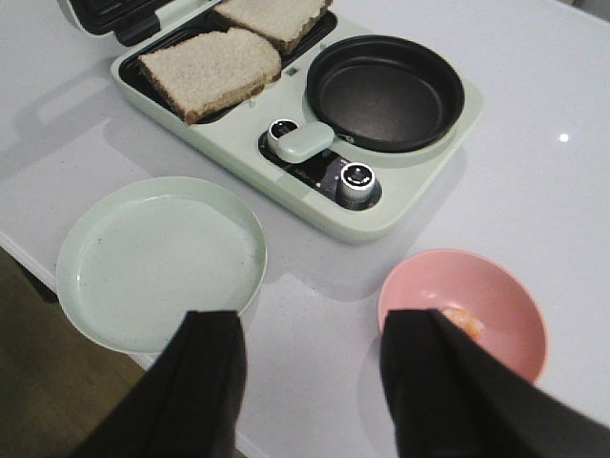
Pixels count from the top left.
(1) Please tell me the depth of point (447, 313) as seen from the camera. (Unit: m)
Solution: 0.419
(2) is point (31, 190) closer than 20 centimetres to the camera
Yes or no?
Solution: no
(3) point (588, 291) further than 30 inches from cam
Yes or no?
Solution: no
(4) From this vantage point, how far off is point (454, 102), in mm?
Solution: 495
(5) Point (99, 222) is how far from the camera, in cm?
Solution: 45.9
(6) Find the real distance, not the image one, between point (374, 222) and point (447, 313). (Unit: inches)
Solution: 4.1
